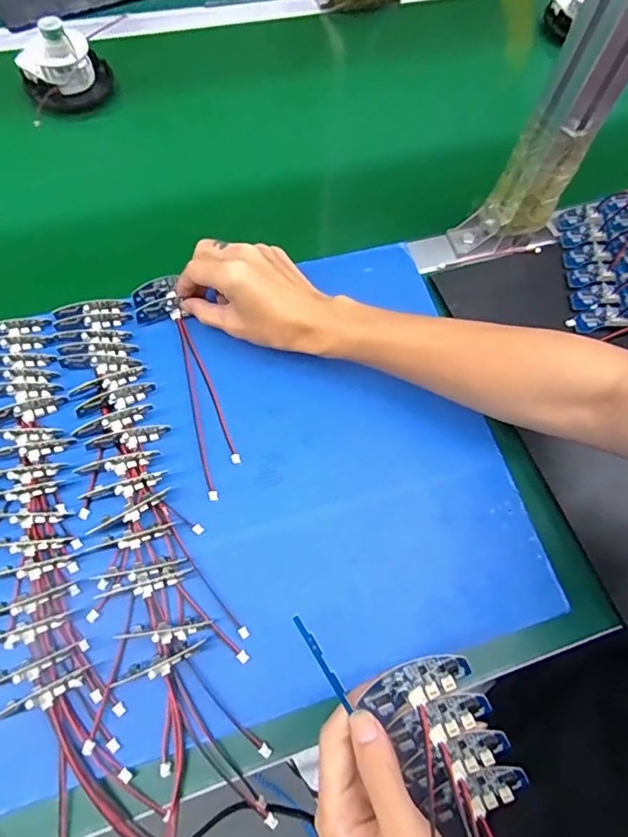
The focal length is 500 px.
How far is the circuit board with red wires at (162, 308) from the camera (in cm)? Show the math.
Opposite edges: (141, 286), (218, 500)
Actual size ~ 19.1 cm
Size in the image = sqrt((218 - 141)**2 + (500 - 286)**2) = 227 px
Depth = focal length * actual size / size in the image = 500 * 19.1 / 227 = 42.1 cm
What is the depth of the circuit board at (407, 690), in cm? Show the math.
Opposite edges: (359, 708), (461, 656)
Actual size ~ 6.1 cm
Size in the image = sqrt((461 - 359)**2 + (708 - 656)**2) = 114 px
Depth = focal length * actual size / size in the image = 500 * 6.1 / 114 = 26.8 cm
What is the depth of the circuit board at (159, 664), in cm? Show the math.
Opposite edges: (112, 684), (198, 651)
Actual size ~ 6.1 cm
Size in the image = sqrt((198 - 112)**2 + (684 - 651)**2) = 92 px
Depth = focal length * actual size / size in the image = 500 * 6.1 / 92 = 33.2 cm
